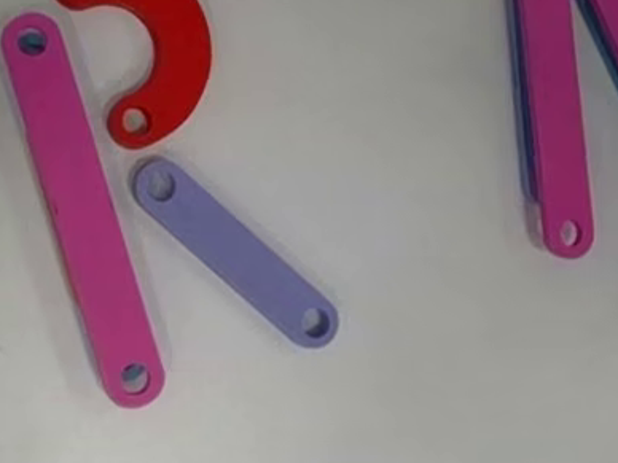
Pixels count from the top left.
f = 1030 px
- nearer item, the point at (555,124) vs the point at (7,202): the point at (7,202)
- spatial distance the point at (7,202) to the point at (211,86): 0.08 m
- farther from viewpoint the point at (615,59) vs the point at (211,86): the point at (615,59)
- point-to-point distance the point at (125,301)–the point at (164,53): 0.08 m
- depth to the point at (255,101): 0.36 m
- depth to the point at (164,53): 0.34 m
